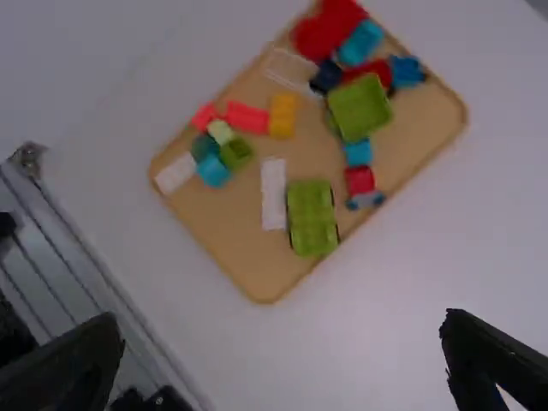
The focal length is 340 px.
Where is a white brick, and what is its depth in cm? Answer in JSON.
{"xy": [274, 194], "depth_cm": 45.2}
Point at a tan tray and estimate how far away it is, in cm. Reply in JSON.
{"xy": [257, 288], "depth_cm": 45.3}
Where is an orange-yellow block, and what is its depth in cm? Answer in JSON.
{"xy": [282, 116], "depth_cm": 44.2}
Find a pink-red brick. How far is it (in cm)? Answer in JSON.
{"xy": [247, 117], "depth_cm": 45.6}
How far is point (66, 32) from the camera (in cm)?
38.9
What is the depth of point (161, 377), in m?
0.441
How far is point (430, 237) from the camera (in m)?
0.431
